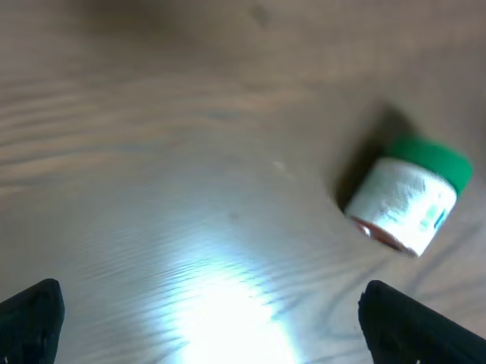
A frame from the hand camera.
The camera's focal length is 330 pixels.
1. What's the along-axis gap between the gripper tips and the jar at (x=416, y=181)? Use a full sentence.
Along where the gripper points, the separation between its tips and the jar at (x=416, y=181) is 0.150m.
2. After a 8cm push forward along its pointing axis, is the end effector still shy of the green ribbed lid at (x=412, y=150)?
Yes
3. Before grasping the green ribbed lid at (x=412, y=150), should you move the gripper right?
Yes
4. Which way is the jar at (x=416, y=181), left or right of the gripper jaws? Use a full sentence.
To reach the jar at (x=416, y=181), the hand has to go right.
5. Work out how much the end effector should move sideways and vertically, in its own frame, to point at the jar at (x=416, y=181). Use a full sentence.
In the gripper's frame, pointing the fingers straight at the jar at (x=416, y=181) calls for a shift of 0.156m to the right and 0.035m down.
